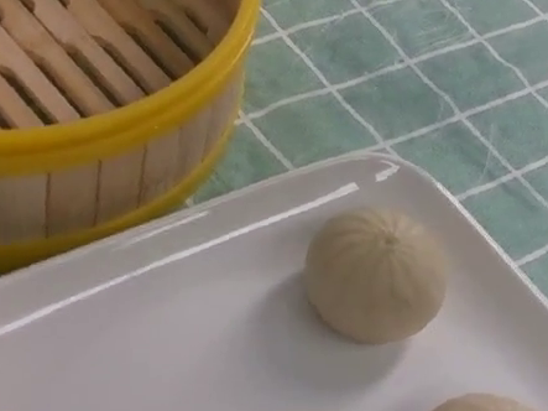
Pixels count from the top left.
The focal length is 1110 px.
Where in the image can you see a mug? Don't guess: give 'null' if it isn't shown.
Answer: null
